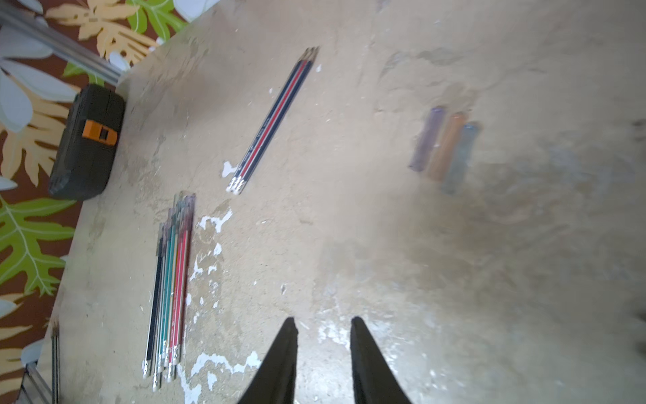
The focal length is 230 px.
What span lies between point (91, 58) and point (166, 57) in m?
0.333

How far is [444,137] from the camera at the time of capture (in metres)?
0.174

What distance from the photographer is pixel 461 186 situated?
0.162 meters

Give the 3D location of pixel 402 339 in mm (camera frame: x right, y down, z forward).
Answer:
(57, 91, 161)

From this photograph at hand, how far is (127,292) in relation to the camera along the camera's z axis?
37.0cm

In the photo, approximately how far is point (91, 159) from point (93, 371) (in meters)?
0.386

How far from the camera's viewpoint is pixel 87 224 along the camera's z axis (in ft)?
1.737

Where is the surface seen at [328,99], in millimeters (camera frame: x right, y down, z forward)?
(7, -100, 240)

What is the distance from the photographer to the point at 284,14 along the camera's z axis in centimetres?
31.2

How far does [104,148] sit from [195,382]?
0.532 m

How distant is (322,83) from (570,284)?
0.247m

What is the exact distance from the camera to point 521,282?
0.136m

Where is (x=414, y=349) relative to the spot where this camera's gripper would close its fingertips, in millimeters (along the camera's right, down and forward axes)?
(63, 45, 61)

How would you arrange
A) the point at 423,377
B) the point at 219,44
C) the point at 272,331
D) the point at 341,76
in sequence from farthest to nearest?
1. the point at 219,44
2. the point at 341,76
3. the point at 272,331
4. the point at 423,377

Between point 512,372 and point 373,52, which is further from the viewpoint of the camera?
point 373,52

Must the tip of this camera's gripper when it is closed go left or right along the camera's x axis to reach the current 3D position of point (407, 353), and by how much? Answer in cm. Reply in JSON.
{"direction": "right", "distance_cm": 5.9}

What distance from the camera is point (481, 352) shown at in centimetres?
13.8

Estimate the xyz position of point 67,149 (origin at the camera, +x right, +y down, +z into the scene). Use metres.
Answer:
(-0.556, -0.105, 0.495)

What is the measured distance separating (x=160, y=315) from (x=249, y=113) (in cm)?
27.9

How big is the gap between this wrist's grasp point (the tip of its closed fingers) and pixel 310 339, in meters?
0.117

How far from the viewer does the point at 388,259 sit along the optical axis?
0.579 ft

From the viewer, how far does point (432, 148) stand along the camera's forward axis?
17.6cm

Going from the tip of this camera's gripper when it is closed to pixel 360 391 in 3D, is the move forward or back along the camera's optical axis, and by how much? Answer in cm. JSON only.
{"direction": "back", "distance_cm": 1.9}

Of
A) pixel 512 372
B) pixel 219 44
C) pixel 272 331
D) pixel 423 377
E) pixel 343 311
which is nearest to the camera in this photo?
pixel 512 372

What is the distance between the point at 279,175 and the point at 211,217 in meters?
0.118

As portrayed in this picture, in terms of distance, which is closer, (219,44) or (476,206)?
(476,206)

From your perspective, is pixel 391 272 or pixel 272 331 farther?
pixel 272 331
